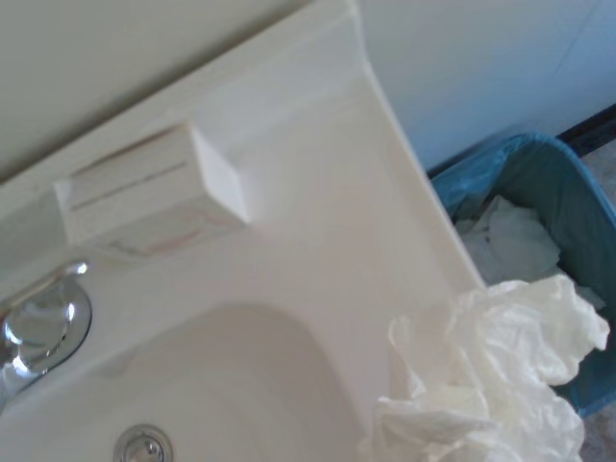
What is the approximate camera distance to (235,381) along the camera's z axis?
0.426 metres

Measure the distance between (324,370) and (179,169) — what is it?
0.164 metres

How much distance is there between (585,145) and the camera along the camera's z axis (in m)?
1.202

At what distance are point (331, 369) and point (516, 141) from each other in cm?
56.1

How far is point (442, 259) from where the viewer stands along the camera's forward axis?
0.384 metres

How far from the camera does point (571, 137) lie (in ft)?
3.883

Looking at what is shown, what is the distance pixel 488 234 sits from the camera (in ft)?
3.335

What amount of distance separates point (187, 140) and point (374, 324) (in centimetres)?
17.2

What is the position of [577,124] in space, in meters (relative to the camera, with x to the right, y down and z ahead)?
(0.496, -0.209, 1.107)

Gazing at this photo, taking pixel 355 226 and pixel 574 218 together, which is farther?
pixel 574 218

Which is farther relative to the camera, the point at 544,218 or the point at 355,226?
the point at 544,218

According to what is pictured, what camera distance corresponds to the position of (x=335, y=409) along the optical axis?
390 mm

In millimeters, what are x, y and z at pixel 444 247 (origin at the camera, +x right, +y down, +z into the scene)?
(85, 9, 384)

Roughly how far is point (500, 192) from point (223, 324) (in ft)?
2.335

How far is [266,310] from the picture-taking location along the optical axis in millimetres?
408

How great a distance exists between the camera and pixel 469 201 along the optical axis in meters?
0.914

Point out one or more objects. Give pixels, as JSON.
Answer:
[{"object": "wad", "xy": [491, 384]}]
